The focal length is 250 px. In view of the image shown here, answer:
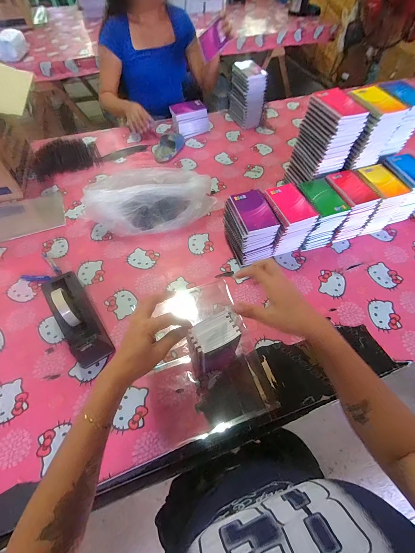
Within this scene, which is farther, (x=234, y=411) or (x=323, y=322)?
(x=234, y=411)

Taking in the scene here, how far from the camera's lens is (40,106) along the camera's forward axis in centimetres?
209.7

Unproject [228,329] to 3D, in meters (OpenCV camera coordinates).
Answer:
(0.041, 0.101, 0.482)

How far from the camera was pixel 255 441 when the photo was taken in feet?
1.629

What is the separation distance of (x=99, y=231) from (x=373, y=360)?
820 mm

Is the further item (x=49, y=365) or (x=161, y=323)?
(x=49, y=365)

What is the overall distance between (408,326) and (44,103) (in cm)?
282.7

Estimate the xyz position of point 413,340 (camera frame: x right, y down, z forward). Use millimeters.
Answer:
(497, 155, 612)

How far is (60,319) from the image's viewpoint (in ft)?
1.758

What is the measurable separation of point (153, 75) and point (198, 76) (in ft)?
0.689

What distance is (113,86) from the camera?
1.143 metres

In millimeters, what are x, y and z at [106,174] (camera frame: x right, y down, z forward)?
(-383, -386, 957)

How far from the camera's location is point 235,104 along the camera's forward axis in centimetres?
108.4

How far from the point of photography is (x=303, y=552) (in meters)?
0.202

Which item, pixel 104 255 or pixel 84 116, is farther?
pixel 84 116

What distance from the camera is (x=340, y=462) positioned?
3.996 ft

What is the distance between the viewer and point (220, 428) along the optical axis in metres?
0.508

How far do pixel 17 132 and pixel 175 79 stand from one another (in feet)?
2.436

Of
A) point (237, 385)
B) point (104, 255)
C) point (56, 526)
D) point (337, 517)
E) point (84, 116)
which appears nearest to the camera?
point (337, 517)

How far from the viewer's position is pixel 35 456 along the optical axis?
487 millimetres

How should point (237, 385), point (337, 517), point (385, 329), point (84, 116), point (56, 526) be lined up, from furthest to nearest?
point (84, 116) → point (385, 329) → point (237, 385) → point (56, 526) → point (337, 517)

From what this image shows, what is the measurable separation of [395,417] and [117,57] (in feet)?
4.850

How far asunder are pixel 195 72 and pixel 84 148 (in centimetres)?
65.5
